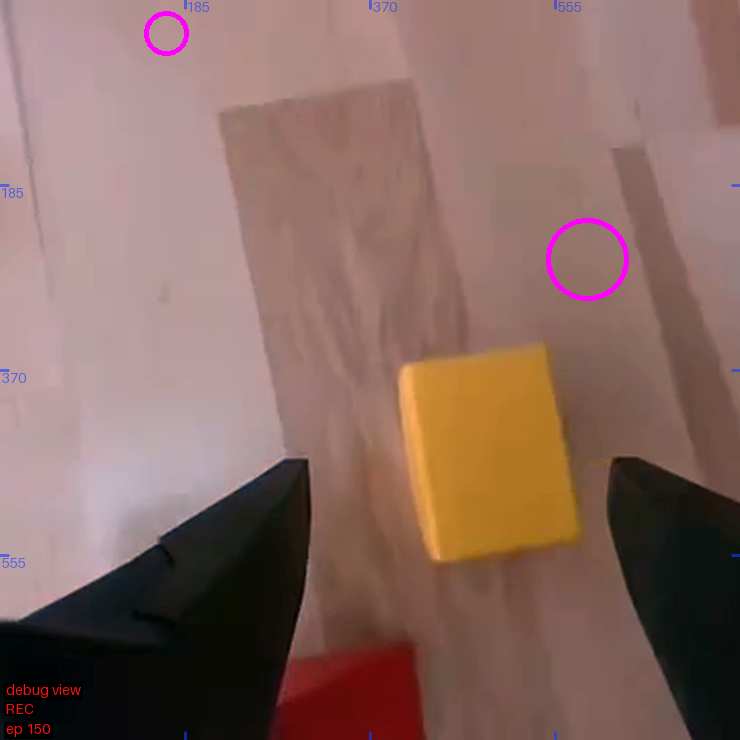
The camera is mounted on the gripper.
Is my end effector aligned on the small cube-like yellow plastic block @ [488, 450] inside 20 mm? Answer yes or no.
Yes

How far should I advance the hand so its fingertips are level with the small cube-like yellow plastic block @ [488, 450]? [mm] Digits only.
20

